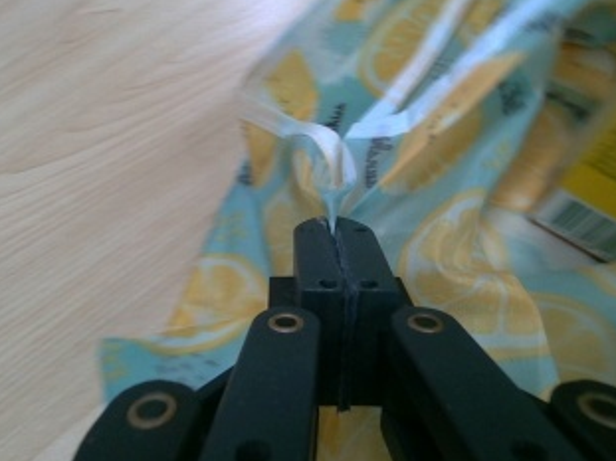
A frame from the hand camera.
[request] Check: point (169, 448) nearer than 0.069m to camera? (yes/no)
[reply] Yes
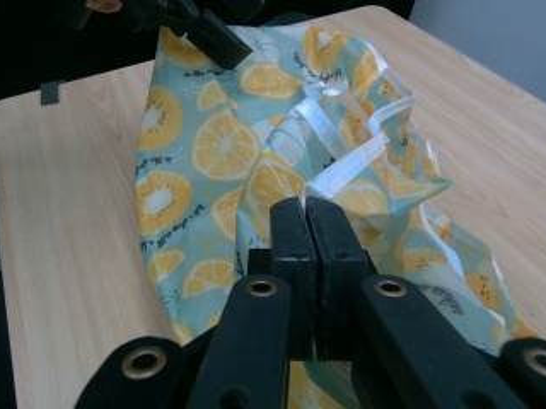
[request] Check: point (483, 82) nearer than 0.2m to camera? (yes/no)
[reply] No
